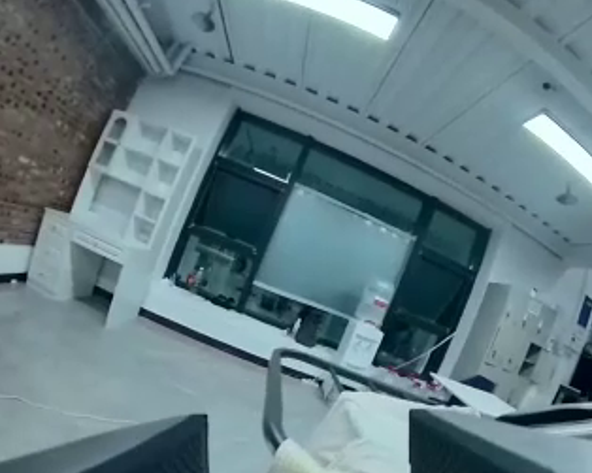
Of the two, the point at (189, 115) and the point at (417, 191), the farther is the point at (417, 191).
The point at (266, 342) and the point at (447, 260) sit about 2.37 m from each other.
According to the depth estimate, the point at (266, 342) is 2.70 m from the camera.
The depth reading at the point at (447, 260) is 3.23 m.
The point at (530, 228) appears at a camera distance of 2.93 m.
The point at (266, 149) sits 3.27 m from the camera.
